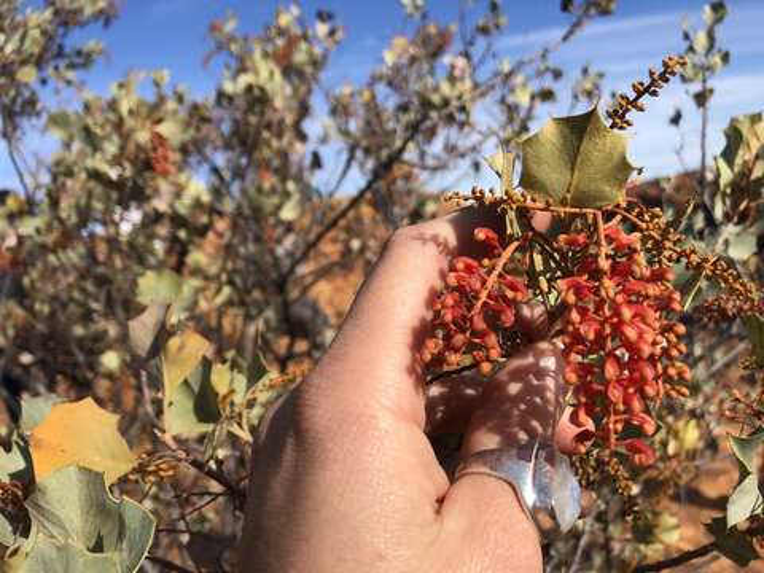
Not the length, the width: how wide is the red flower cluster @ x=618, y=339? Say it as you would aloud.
Two centimetres
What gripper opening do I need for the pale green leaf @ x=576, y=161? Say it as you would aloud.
Two centimetres
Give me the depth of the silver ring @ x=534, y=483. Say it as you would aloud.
Twenty-three centimetres
